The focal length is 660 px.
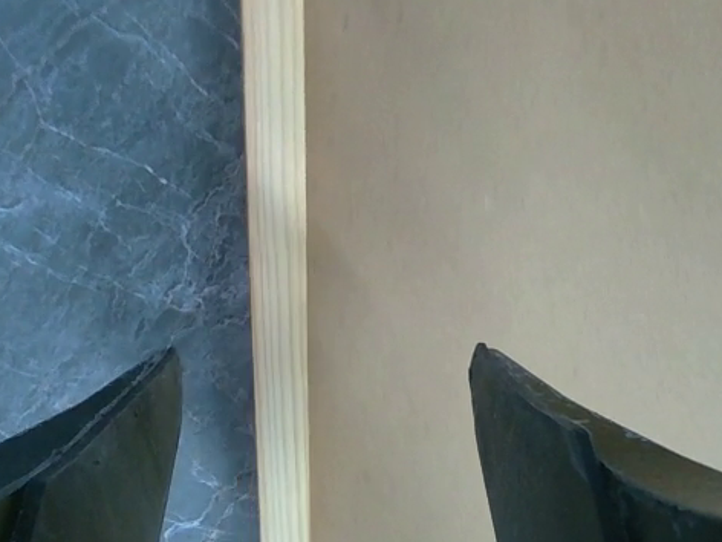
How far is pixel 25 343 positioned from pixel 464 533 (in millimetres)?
157

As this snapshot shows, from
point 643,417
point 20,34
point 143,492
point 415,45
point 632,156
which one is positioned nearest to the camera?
point 143,492

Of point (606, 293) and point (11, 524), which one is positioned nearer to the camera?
point (11, 524)

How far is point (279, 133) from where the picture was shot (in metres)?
0.178

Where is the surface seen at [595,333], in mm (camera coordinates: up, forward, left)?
(-20, 220, -77)

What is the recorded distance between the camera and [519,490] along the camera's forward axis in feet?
0.370

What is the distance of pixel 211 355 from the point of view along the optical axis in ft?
0.644

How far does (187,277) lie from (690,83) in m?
0.160

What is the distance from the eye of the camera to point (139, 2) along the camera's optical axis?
16.8cm

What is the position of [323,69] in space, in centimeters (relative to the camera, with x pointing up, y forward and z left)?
(5.5, 18.1, 1.0)

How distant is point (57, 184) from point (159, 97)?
3.6cm

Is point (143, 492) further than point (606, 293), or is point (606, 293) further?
point (606, 293)

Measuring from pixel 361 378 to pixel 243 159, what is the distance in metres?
0.077

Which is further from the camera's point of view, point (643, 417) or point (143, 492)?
point (643, 417)

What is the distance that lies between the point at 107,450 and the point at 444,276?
12.7cm

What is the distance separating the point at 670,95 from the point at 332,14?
105 millimetres

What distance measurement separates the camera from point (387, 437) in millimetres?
216

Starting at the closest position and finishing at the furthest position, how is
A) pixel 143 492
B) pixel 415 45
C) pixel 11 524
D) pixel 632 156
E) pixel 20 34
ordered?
pixel 11 524, pixel 143 492, pixel 20 34, pixel 415 45, pixel 632 156

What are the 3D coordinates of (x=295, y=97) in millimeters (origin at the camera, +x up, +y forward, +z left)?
(46, 177, 18)

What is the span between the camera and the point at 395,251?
19.9 cm

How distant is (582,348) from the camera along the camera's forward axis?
220 mm

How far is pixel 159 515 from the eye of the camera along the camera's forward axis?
0.127 meters

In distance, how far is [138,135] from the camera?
0.578 ft
